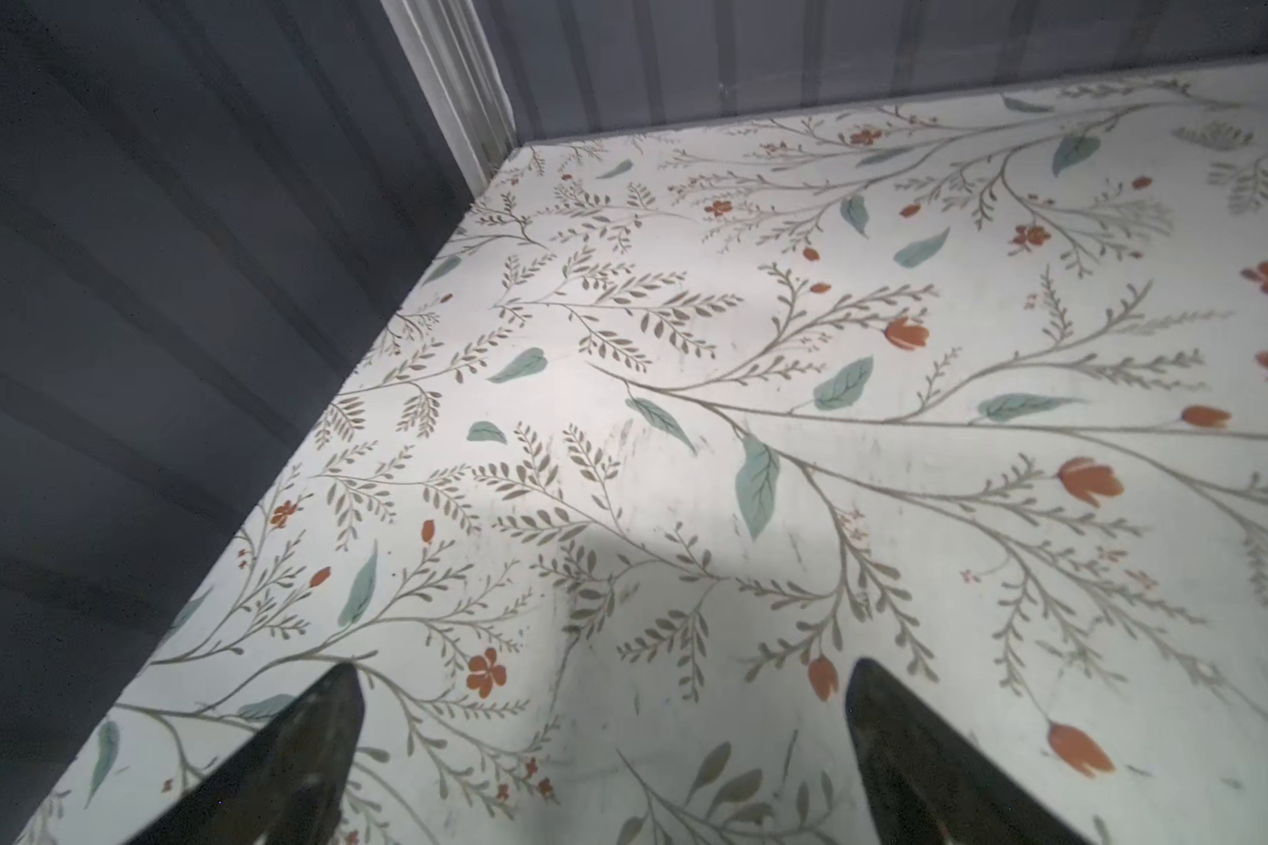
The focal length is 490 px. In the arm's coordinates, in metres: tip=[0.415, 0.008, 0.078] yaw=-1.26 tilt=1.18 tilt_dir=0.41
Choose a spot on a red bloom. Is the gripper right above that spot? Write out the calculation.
Red bloom: at (486, 674)
Going straight down, the gripper lands at: (656, 739)
Error right in the image ≈ -0.057 m
Error up in the image ≈ 0.020 m
Image right, in the arm's axes = (cos(yaw), sin(yaw)) = (cos(-1.26), sin(-1.26)) = (0.306, -0.952)
Image up, in the arm's axes = (-sin(yaw), cos(yaw)) = (0.952, 0.306)
Move = error right × image right + error up × image up = -0.057 × (0.306, -0.952) + 0.020 × (0.952, 0.306) = (0.002, 0.060) m
New position = tip + move = (0.415, 0.008) + (0.002, 0.060) = (0.417, 0.068) m
Distance to move = √(0.002² + 0.060²) = 0.060 m
Lined up (within 0.02 m)? 0.060 ≥ 0.02, so no
